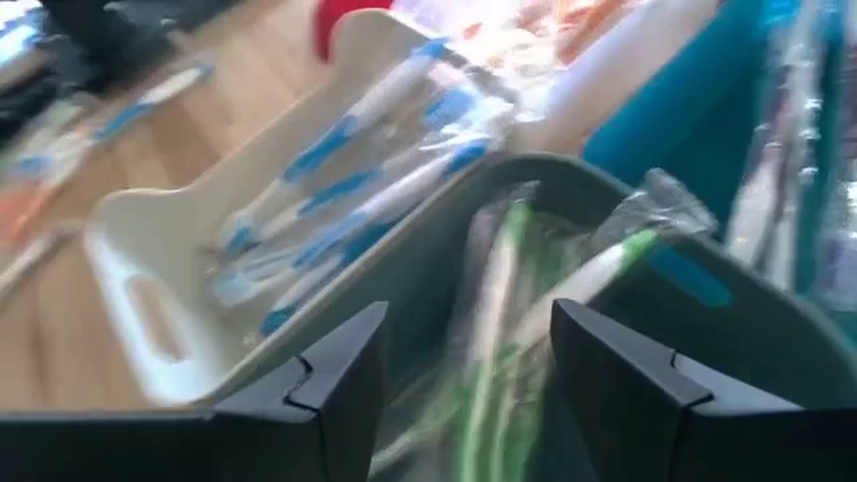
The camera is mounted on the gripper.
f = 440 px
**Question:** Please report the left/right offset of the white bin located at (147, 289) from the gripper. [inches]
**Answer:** Left 6.2 inches

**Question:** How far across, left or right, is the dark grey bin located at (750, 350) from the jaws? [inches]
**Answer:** Right 3.6 inches

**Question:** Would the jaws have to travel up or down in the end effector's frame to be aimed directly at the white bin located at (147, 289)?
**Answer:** Down

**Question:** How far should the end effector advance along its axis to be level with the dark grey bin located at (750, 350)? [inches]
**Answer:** 0.9 inches

